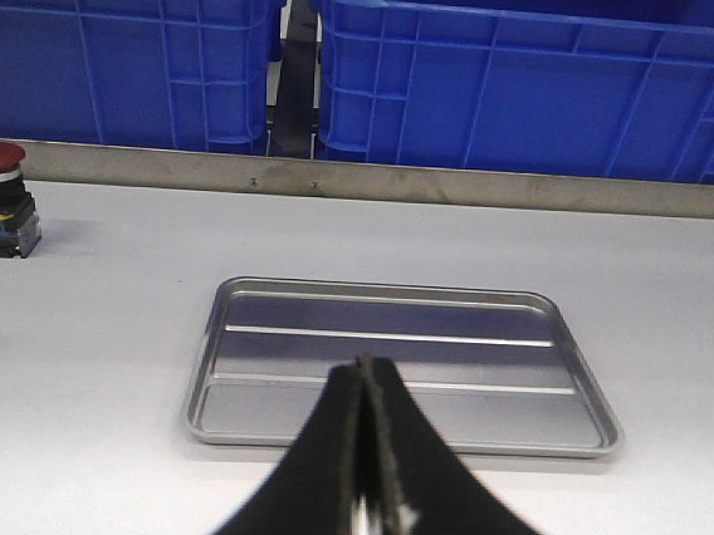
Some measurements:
What's the depth to the spot at pixel column 337, row 412, in meters?
About 0.093 meters
Distance of the spot at pixel column 358, row 143 relative to the spot at pixel column 337, row 412, in meters?
About 0.494 meters
checking depth order, the spot at pixel column 453, row 320 or the spot at pixel column 358, row 143 nearer the camera?
The spot at pixel column 453, row 320
Next: the spot at pixel column 416, row 103 or the spot at pixel column 126, row 479, which is closer to the camera?
The spot at pixel column 126, row 479
Find the depth of the spot at pixel column 20, row 129. In meters, please.
About 0.549 meters
What depth would a depth sensor at the camera report for the spot at pixel column 419, row 143, in meters?
About 0.568 meters
